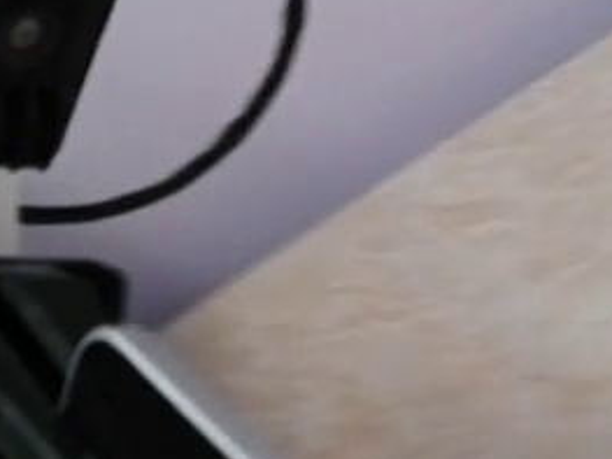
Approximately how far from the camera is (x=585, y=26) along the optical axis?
0.84m

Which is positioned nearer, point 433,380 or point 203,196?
point 433,380

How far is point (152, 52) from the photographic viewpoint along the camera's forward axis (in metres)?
0.74

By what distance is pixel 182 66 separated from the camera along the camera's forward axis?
75.2 centimetres

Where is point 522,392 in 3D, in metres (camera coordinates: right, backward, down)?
(0.100, -0.543, 0.076)

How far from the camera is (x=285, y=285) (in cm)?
72.8

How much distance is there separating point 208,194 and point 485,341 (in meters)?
0.26

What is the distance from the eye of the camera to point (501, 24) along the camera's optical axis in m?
0.82

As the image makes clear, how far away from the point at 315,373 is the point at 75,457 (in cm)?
43.0

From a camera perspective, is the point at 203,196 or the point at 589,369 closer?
the point at 589,369

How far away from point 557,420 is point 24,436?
1.140 ft

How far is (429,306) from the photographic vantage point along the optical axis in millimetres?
636

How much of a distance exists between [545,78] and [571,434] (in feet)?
1.14

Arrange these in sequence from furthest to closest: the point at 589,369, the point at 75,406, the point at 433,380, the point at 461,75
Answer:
1. the point at 461,75
2. the point at 433,380
3. the point at 589,369
4. the point at 75,406

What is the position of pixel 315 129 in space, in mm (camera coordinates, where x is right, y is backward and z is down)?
(6, -797, -67)

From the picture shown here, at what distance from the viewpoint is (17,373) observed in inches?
8.91

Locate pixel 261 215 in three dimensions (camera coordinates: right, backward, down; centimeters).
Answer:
(-3.0, -80.4, -0.9)

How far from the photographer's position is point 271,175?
31.38 inches

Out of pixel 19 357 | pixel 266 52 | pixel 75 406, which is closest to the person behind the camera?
pixel 75 406

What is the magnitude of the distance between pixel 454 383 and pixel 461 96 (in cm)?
30.8

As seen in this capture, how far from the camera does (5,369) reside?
0.741ft

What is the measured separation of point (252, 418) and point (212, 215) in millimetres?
198

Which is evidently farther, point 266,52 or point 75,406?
point 266,52
